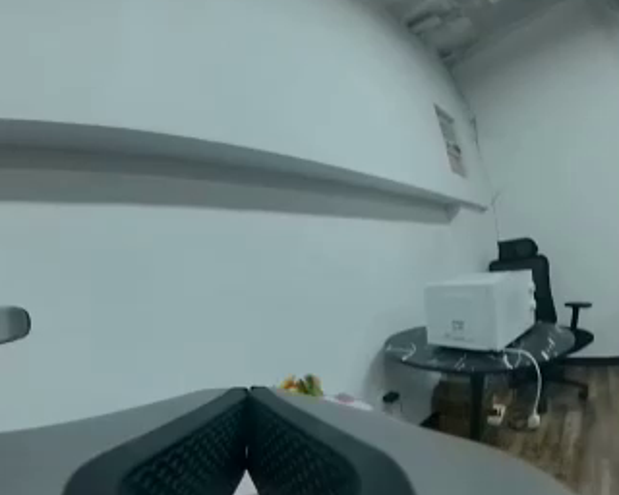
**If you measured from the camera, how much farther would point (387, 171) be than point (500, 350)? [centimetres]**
Close to 41 cm.

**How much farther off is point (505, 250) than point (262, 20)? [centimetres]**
Close to 116 cm.

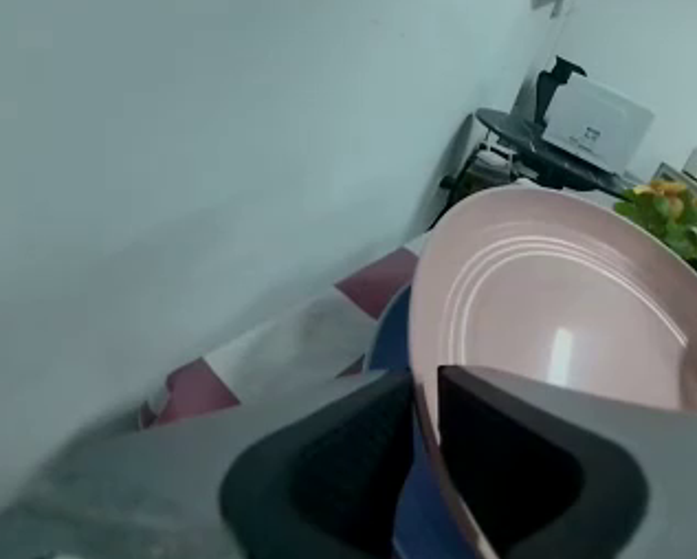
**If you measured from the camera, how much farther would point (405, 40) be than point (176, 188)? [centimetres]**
Close to 14 cm.

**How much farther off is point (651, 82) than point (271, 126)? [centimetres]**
Close to 132 cm.

